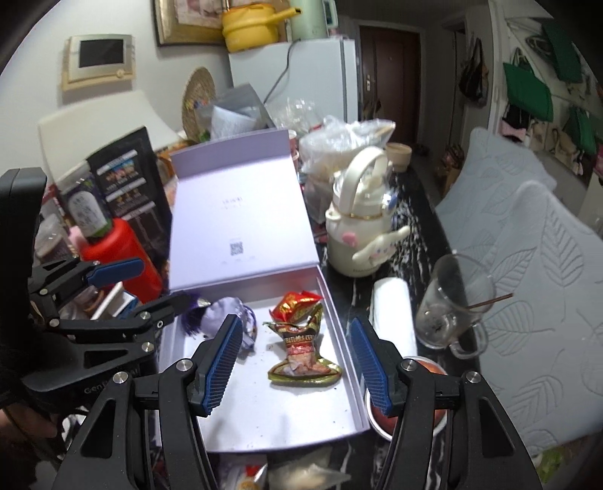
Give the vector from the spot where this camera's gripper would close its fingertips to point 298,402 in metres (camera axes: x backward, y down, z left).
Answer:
(-0.105, 0.134, -0.001)

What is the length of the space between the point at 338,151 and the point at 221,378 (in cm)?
36.3

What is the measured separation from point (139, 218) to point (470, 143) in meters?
0.99

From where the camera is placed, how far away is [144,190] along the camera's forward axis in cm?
33.0

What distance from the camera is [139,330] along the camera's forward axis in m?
0.11

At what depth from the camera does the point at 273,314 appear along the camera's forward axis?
1.020 ft

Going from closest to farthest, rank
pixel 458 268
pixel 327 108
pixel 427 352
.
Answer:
pixel 458 268
pixel 427 352
pixel 327 108

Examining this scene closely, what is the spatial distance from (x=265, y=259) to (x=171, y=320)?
7.55 inches

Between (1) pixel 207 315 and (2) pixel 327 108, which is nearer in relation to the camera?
(1) pixel 207 315

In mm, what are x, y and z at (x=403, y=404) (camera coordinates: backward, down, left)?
(-61, 50, -36)

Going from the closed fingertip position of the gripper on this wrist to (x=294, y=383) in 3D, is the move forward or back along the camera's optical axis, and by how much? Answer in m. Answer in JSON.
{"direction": "forward", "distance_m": 0.123}

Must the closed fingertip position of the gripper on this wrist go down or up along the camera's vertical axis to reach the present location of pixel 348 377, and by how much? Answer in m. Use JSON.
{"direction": "down", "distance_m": 0.096}

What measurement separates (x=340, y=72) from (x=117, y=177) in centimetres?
81.6

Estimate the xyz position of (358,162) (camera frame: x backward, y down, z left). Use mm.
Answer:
(-244, -109, -70)

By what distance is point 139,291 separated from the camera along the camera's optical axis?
321 millimetres

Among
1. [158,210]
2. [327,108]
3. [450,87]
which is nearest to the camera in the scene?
[158,210]

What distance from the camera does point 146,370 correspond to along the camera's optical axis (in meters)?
0.09

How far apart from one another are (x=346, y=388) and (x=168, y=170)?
0.58 m

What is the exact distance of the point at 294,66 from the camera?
0.66 metres

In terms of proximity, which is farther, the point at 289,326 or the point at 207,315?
the point at 207,315

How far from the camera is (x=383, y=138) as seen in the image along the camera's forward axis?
348 millimetres

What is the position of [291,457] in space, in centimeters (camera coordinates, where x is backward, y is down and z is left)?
(-18.7, 22.2, 0.5)

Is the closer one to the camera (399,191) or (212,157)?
(212,157)

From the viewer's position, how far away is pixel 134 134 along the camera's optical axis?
0.28 m

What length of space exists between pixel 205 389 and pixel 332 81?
37.95 inches

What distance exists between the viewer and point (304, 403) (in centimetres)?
23.2

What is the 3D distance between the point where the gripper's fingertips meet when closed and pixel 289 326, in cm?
13.7
